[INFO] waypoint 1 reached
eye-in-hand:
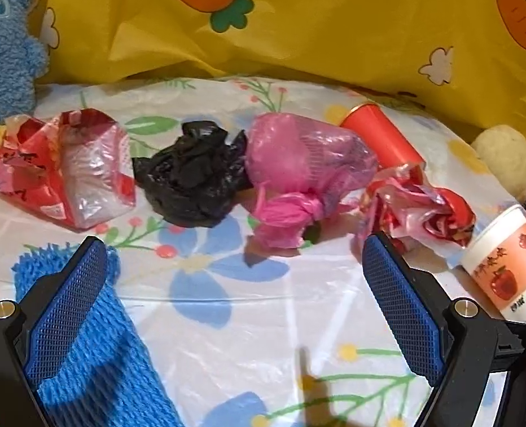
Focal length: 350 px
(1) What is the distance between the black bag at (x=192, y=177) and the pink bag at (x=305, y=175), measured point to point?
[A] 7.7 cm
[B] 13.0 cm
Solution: [A] 7.7 cm
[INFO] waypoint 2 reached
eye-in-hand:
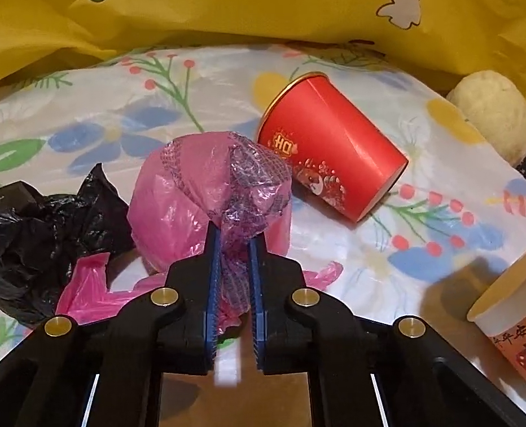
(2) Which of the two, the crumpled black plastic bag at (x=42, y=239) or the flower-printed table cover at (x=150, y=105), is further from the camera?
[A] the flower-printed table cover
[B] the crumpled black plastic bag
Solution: [A] the flower-printed table cover
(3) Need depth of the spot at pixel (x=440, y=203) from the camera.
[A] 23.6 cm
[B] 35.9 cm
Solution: [A] 23.6 cm
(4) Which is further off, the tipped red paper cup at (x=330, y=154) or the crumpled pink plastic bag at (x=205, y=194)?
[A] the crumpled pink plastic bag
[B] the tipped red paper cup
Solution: [B] the tipped red paper cup
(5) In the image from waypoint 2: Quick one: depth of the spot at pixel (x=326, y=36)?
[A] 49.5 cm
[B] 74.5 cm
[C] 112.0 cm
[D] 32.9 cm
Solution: [D] 32.9 cm
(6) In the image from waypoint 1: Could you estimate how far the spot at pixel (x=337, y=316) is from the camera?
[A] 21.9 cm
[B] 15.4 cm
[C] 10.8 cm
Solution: [A] 21.9 cm
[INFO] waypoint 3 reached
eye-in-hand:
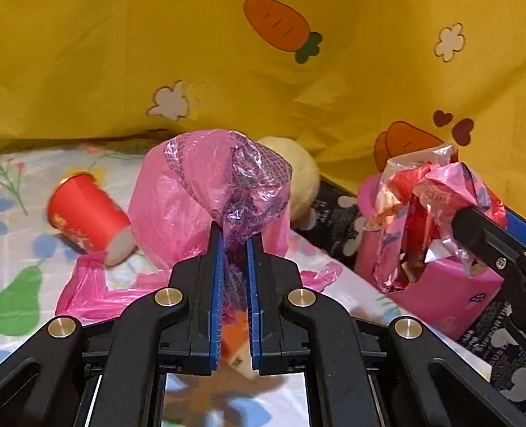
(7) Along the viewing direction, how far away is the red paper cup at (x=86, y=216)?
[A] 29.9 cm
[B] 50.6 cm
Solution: [A] 29.9 cm
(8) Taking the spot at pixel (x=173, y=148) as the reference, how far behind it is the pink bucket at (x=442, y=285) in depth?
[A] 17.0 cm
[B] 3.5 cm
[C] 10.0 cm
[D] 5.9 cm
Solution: [A] 17.0 cm
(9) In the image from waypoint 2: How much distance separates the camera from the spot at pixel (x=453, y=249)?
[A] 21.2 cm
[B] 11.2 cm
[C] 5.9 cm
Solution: [A] 21.2 cm
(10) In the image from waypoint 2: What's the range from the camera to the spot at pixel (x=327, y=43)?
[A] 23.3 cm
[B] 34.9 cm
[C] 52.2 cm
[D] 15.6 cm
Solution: [B] 34.9 cm
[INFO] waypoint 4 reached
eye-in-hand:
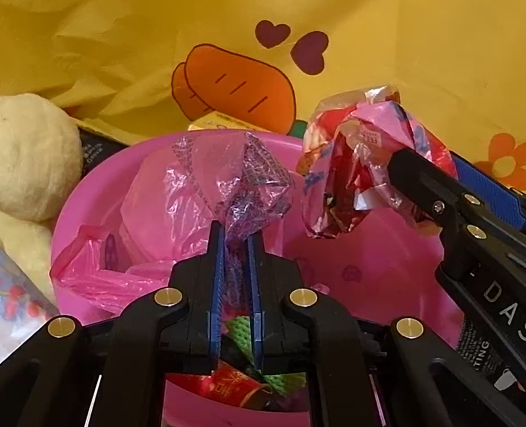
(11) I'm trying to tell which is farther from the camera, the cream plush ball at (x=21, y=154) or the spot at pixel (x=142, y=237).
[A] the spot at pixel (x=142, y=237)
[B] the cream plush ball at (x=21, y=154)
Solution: [B] the cream plush ball at (x=21, y=154)
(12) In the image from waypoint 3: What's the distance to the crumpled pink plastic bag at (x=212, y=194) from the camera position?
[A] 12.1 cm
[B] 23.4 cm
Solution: [A] 12.1 cm
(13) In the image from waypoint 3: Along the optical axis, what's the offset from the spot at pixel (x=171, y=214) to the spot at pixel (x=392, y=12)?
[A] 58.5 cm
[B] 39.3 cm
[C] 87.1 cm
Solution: [B] 39.3 cm
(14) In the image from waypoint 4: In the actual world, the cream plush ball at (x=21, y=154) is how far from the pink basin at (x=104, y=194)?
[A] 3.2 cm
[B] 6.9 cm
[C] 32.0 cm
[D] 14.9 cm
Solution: [D] 14.9 cm
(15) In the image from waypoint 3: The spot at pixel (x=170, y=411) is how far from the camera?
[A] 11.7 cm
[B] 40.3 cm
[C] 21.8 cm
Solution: [C] 21.8 cm
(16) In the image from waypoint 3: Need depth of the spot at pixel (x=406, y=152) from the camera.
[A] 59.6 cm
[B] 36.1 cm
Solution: [A] 59.6 cm
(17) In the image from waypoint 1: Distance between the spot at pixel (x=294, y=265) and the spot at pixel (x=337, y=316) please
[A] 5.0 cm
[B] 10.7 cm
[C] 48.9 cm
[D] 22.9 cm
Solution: [A] 5.0 cm
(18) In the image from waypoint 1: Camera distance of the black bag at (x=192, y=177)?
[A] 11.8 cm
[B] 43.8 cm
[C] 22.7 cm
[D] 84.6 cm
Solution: [C] 22.7 cm
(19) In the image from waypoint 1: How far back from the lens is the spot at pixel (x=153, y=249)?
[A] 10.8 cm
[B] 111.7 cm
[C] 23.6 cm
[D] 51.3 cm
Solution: [C] 23.6 cm
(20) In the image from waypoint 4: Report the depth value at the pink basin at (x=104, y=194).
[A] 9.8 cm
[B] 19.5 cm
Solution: [B] 19.5 cm
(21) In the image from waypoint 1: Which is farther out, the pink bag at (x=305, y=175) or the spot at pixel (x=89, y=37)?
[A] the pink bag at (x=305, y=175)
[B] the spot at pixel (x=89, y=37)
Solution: [B] the spot at pixel (x=89, y=37)
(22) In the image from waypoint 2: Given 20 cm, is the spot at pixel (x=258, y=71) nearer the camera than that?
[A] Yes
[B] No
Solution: [B] No
